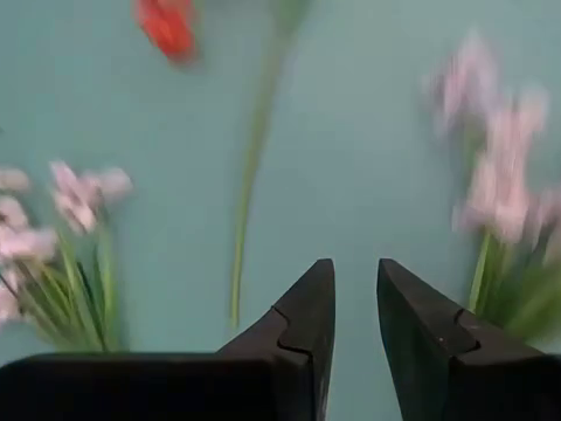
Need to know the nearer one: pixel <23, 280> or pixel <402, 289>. Pixel <402, 289>
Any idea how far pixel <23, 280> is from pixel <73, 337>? Approx. 56 millimeters
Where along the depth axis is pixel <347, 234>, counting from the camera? Approx. 226 millimeters
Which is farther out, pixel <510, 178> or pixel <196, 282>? Pixel <196, 282>
